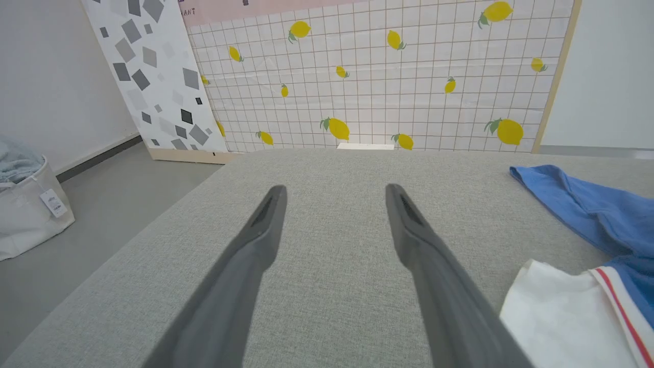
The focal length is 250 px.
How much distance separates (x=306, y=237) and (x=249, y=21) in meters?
0.876

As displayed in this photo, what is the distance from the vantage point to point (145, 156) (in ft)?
5.147

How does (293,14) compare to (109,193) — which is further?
(109,193)

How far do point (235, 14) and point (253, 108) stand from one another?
33.8cm

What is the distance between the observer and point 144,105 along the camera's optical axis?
1223 mm

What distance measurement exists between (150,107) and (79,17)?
76.8 centimetres

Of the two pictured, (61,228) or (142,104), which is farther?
(142,104)

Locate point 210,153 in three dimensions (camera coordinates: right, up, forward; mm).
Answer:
(-585, 109, 1270)

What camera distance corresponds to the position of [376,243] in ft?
0.831

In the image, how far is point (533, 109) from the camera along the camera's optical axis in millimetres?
751

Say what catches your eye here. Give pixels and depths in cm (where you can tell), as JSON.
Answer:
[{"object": "lemon-patterned screen", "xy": [382, 76], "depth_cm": 83.5}, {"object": "garment", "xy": [587, 214], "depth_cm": 23.4}, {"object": "white cloth basket", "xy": [25, 209]}]

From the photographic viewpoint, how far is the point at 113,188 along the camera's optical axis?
1.237 metres

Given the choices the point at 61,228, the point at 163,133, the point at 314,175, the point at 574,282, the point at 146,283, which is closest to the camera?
the point at 574,282

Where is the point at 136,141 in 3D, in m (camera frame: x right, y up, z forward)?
(-1.353, 0.236, 1.749)

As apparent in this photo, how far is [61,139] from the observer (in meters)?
1.334

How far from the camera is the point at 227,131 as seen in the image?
1153 mm

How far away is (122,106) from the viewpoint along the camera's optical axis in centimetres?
160.7

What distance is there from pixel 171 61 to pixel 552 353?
133.2 cm
